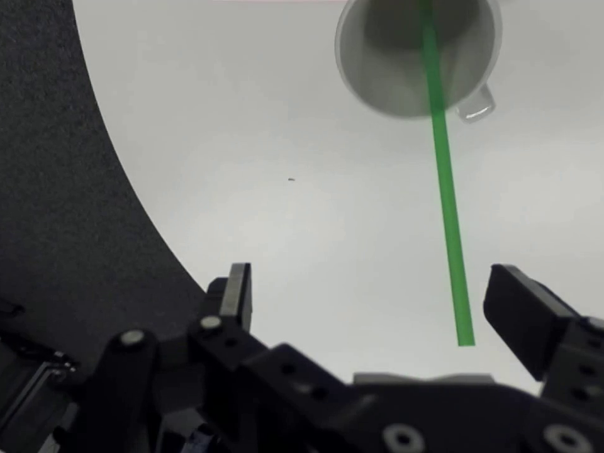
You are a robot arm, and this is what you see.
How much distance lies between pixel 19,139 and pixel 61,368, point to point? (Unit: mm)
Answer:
2282
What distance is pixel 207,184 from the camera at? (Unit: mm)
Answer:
502
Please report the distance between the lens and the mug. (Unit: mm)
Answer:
285
